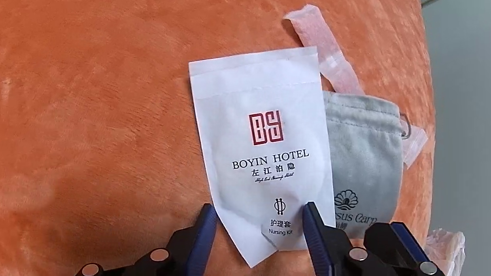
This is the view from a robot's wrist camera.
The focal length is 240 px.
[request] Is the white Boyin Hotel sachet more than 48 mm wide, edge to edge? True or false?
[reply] True.
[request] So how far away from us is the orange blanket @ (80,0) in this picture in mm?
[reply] It's 90 mm away.
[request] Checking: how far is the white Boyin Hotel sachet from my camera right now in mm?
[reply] 119 mm from the camera.
